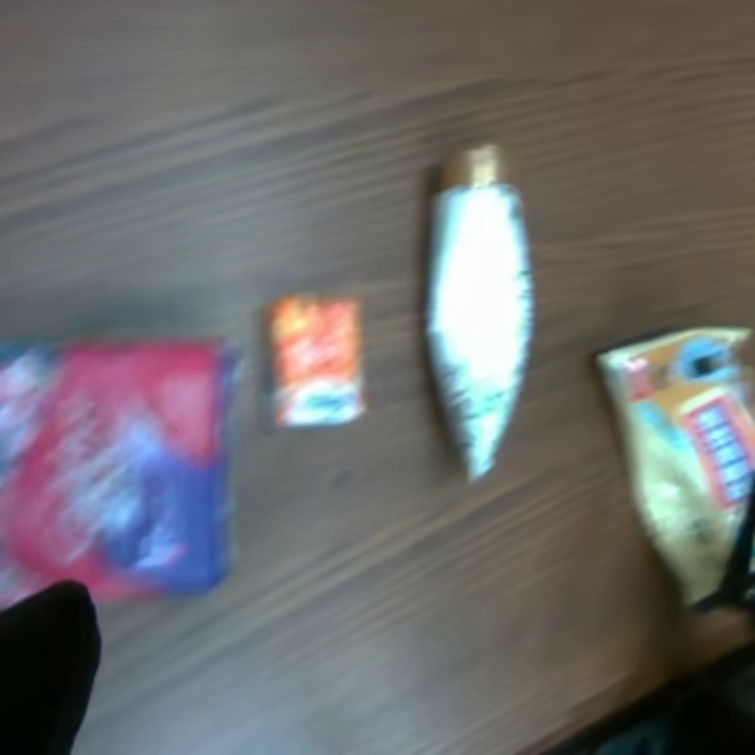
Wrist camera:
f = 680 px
The yellow wipes pack would vanish from the frame earliest under a pan in which direction, right or left? Answer: left
When the yellow wipes pack is spotted after the small orange tissue packet near <311, 324> during a straight side-to-side glance across the photo, toward which side, right or left, is the glance moving? Answer: right
